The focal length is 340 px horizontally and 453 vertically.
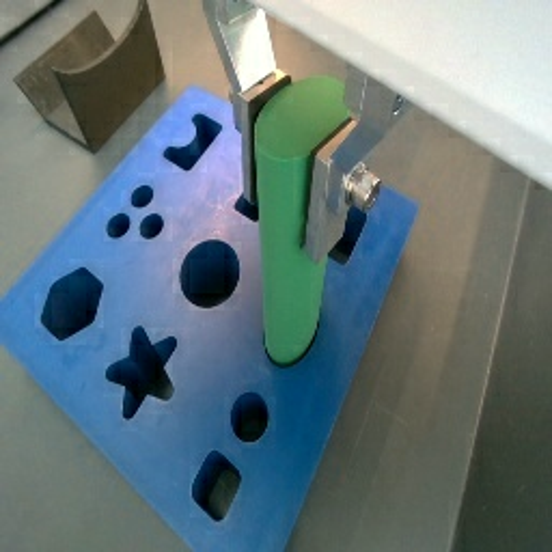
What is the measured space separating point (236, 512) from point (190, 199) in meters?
0.173

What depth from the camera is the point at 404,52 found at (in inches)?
2.78

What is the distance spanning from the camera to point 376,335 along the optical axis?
0.891 ft

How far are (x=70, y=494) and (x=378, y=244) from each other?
0.254m

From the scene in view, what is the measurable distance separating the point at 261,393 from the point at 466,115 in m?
0.163

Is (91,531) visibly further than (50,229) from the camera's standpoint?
No

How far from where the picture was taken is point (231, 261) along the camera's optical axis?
0.857 feet

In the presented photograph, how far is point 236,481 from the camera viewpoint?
227 mm

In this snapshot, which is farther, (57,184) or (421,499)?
(57,184)

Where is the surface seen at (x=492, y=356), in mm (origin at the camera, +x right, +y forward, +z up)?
(174, 261, -46)

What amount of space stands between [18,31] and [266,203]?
54.0 centimetres

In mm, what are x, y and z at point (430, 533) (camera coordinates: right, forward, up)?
(103, 215, -123)

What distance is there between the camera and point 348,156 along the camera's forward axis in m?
0.111

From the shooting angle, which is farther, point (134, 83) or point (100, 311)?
point (134, 83)

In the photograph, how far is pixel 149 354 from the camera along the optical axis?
9.41 inches

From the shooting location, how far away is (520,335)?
0.244m

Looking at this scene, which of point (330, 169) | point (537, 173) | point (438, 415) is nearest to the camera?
point (537, 173)

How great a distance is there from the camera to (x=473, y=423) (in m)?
0.242

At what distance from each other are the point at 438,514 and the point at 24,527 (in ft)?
0.901

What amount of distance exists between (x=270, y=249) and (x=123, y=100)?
1.025ft

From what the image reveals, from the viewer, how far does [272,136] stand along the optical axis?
4.83 inches

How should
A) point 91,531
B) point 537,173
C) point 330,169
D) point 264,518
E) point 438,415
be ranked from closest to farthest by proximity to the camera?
point 537,173
point 330,169
point 264,518
point 91,531
point 438,415

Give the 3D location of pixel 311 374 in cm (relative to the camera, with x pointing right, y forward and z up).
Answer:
(2.6, 20.9, -4.4)
